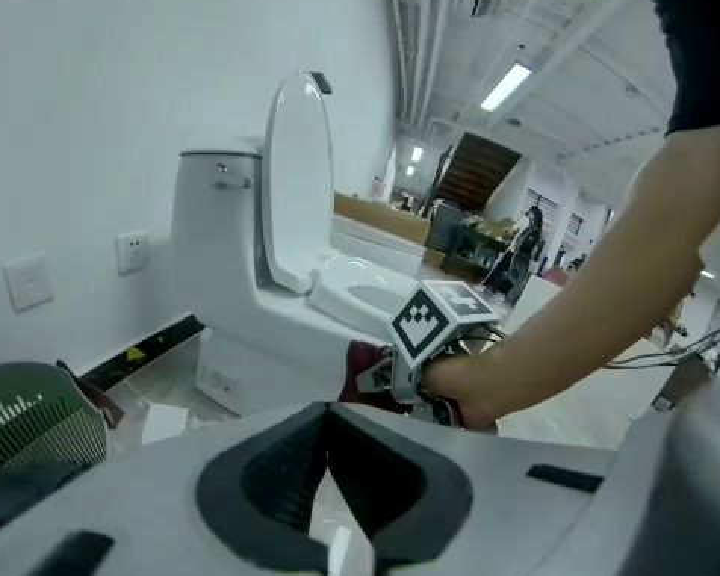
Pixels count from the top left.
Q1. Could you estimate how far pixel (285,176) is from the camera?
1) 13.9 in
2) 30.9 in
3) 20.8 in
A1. 1

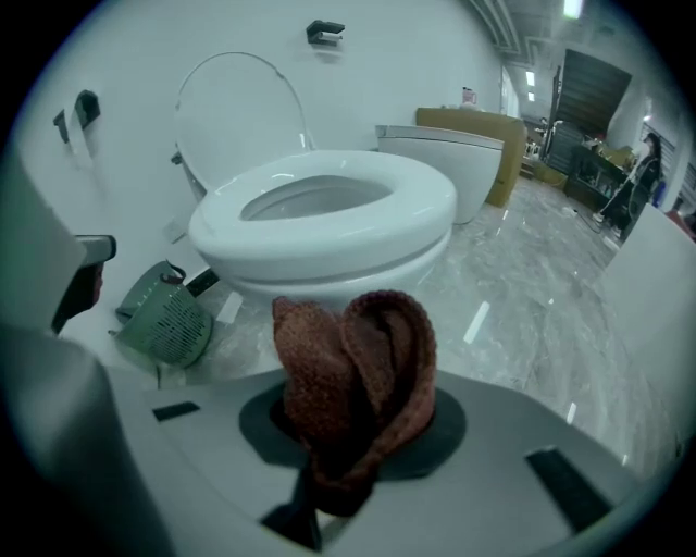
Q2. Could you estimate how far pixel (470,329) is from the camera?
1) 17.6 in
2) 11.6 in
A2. 1

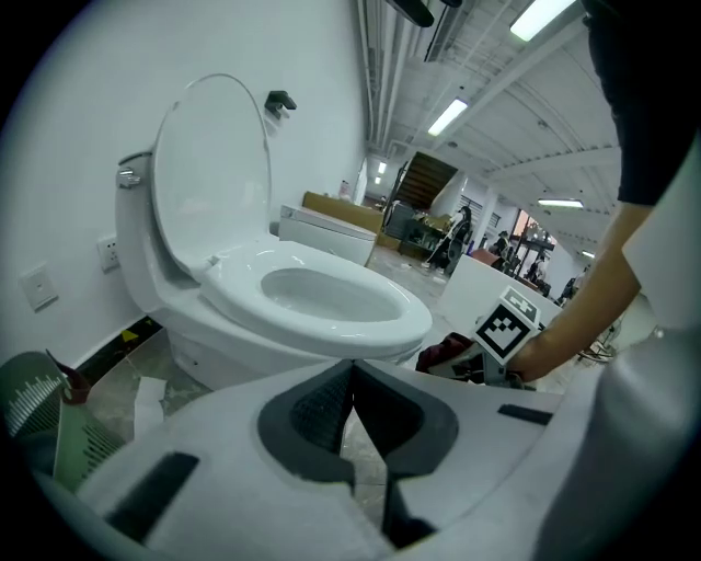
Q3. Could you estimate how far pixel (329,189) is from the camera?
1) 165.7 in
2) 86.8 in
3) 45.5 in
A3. 2

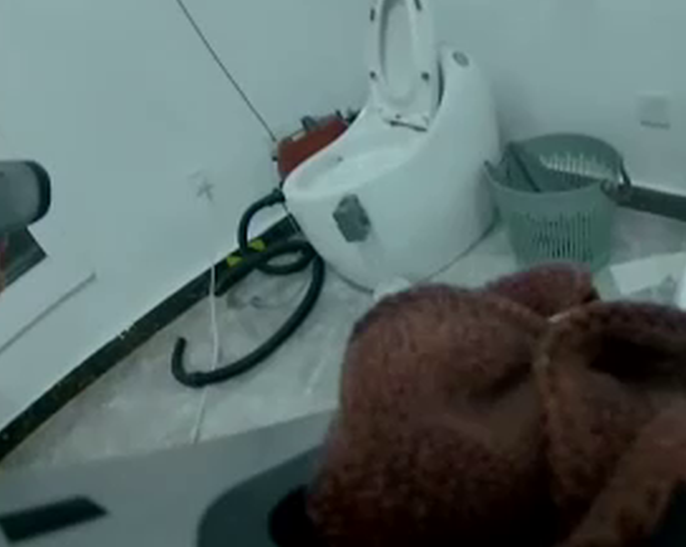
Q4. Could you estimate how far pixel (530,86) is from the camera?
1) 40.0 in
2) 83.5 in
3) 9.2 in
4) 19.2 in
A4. 1

